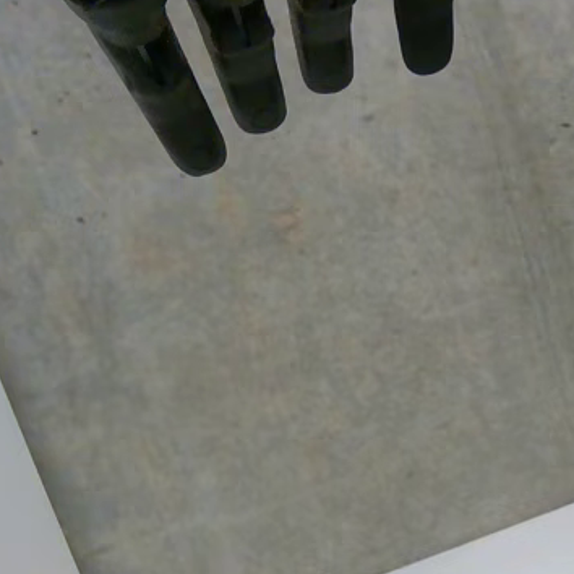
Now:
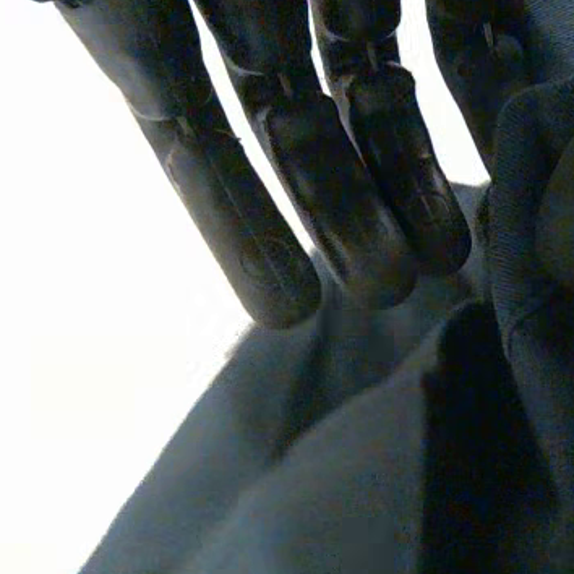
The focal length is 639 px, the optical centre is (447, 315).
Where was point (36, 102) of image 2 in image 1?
[480, 313]
